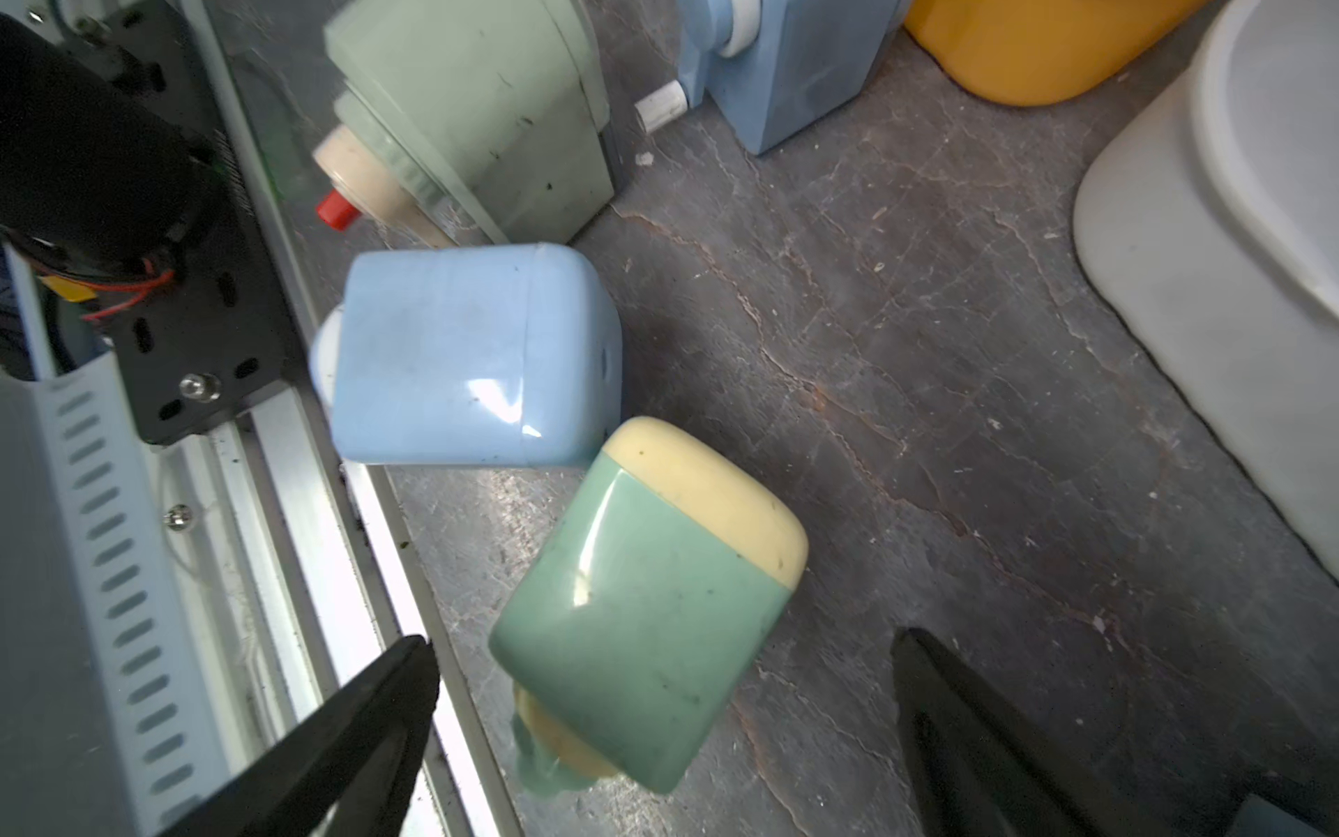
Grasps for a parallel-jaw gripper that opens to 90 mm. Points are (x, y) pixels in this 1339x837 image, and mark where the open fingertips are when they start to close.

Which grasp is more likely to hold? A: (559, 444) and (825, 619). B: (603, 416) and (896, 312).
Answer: A

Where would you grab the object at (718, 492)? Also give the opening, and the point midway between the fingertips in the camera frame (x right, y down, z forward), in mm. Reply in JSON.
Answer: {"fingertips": [[529, 524], [753, 700]], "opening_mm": 75, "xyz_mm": [-6, 52, 128]}

